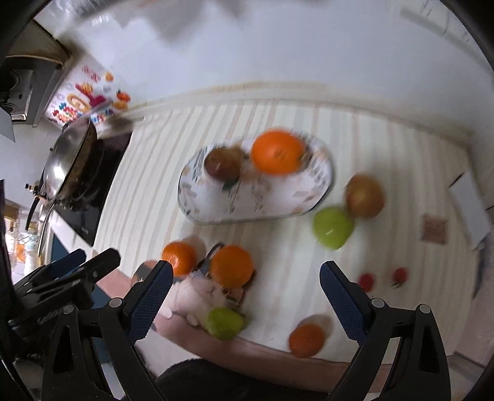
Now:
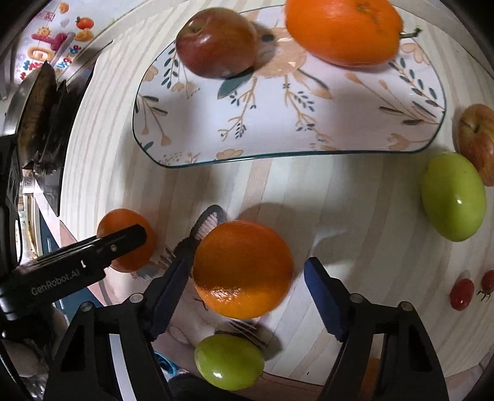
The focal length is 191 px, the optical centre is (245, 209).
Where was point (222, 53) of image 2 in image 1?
[225, 175]
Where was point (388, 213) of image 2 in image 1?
[298, 242]
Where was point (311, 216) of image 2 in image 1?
[262, 245]
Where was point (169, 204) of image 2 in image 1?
[196, 242]
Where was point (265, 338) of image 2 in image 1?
[244, 311]
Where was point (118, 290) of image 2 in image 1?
hidden
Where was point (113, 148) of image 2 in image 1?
[157, 208]
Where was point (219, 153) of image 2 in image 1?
[222, 220]
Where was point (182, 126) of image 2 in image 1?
[205, 204]
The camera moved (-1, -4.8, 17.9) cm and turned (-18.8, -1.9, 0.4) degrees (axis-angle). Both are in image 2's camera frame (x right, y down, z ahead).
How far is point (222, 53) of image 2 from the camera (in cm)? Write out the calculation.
In image 1: (225, 175)
Lens distortion: too large to triangulate
Depth by eye ≈ 9.5 cm
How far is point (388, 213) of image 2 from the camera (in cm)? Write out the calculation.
In image 1: (298, 242)
Lens distortion: too large to triangulate
Depth by eye ≈ 10.9 cm
